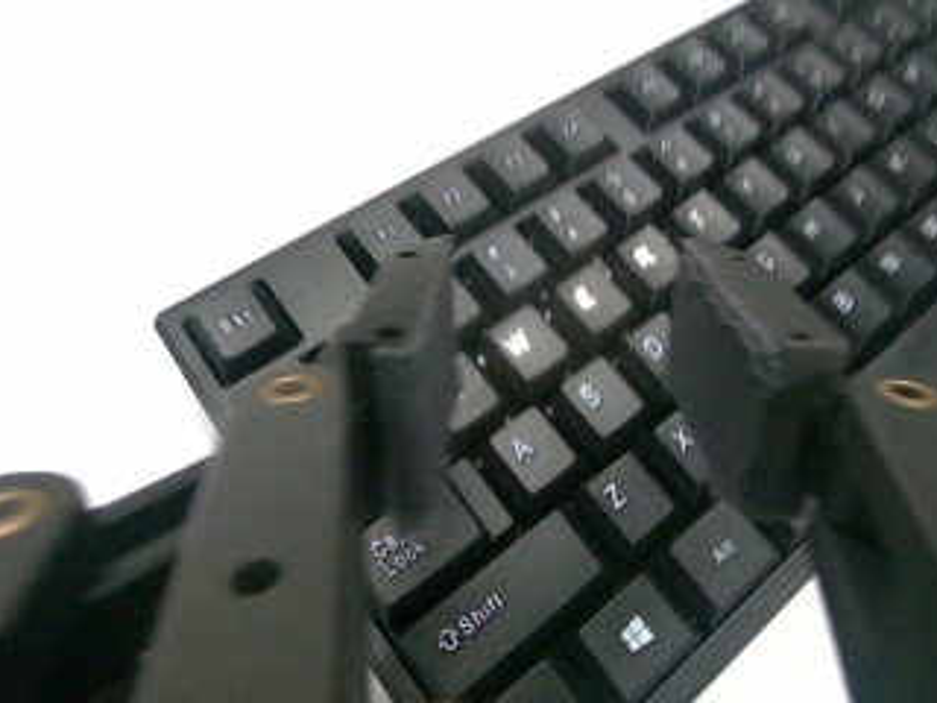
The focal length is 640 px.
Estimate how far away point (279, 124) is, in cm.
18.4
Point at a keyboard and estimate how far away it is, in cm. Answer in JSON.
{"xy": [888, 142], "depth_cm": 18.0}
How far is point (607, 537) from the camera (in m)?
0.125
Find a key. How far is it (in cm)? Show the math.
Pixel: (487, 625)
Opposite edges: (472, 578), (534, 648)
Span in the image = √((534 - 472)² + (648 - 578)²) = 94 px
Physical span ≈ 1.7 cm
Depth = focal length × physical span / span in the image = 640 × 1.7 / 94 = 11.6 cm
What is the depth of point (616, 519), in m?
0.124
